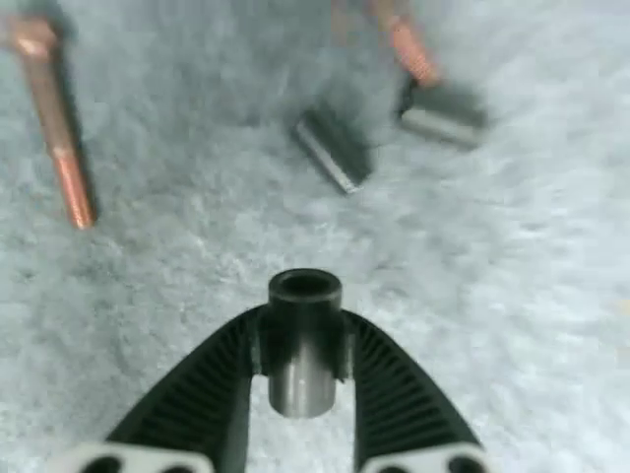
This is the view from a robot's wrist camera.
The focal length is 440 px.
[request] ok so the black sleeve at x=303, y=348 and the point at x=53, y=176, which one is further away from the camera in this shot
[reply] the point at x=53, y=176
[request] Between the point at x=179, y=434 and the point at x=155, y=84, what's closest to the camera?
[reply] the point at x=179, y=434
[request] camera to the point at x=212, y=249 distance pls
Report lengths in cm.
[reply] 18.3 cm
